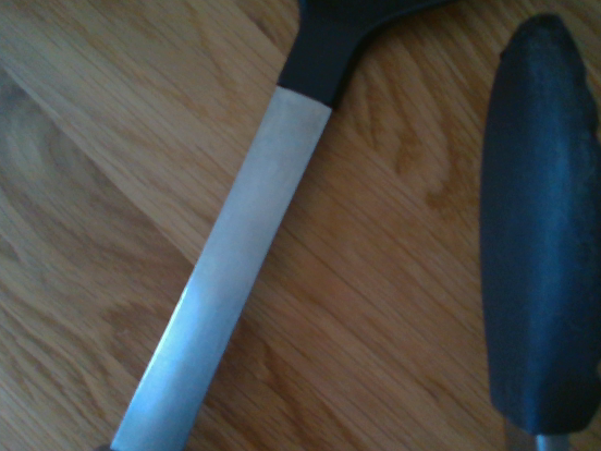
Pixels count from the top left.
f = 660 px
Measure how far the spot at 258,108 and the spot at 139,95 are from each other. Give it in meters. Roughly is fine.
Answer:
0.03 meters
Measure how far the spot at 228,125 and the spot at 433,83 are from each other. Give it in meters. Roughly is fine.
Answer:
0.05 meters
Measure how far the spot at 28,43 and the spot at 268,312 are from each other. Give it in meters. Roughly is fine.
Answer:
0.09 meters
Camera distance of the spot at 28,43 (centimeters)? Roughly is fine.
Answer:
16 centimeters
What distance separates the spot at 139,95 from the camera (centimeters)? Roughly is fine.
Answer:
16 centimeters
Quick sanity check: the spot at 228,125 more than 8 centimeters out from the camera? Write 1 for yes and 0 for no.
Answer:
1
